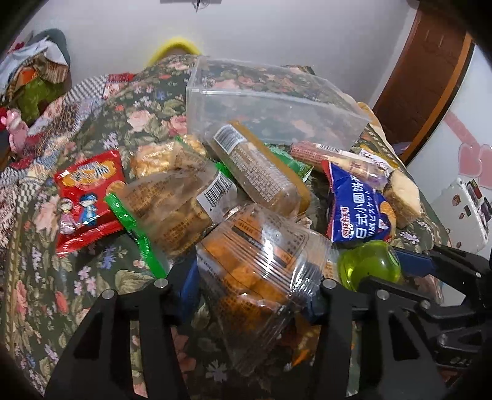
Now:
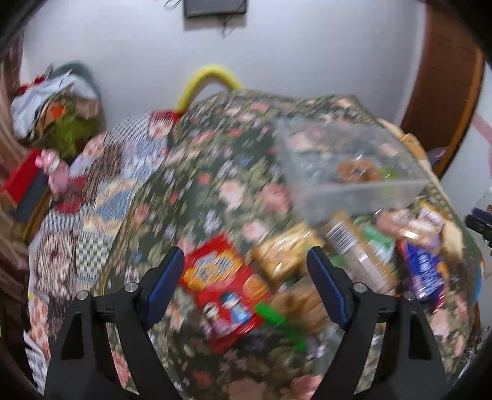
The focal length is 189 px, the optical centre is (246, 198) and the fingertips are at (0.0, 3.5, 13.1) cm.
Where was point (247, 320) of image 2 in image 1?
[96, 221]
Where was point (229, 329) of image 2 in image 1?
[73, 226]
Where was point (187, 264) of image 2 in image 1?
[70, 169]
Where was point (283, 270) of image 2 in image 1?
[152, 170]
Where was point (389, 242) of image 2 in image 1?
[306, 167]
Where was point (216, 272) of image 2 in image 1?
[91, 175]
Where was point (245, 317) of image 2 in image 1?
[95, 217]
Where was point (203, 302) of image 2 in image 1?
[64, 197]
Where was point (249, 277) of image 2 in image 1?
[117, 180]
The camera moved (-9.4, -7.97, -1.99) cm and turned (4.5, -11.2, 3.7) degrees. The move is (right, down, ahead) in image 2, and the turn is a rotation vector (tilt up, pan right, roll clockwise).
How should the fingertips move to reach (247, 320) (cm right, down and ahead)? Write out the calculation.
Match in image 1: (96, 221)
Lens distortion: too large to triangulate
Estimated depth ≈ 15.0 cm
Right of the camera ≈ 0.1 cm
Down from the camera ≈ 11.3 cm
From the fingertips = (right, down, depth) − fingertips = (0.1, 11.3, 15.0) − (0.0, 3.5, 13.1) = (0.1, 7.8, 1.9) cm
Would the fingertips close on that exact spot? no
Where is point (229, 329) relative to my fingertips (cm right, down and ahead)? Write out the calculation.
Match in image 1: (73, 226)
Lens distortion: too large to triangulate
Estimated depth ≈ 14.0 cm
Right of the camera ≈ -1.5 cm
Down from the camera ≈ 11.7 cm
From the fingertips = (right, down, depth) − fingertips = (-1.5, 11.7, 14.0) − (0.0, 3.5, 13.1) = (-1.5, 8.2, 0.9) cm
Would the fingertips close on that exact spot? no
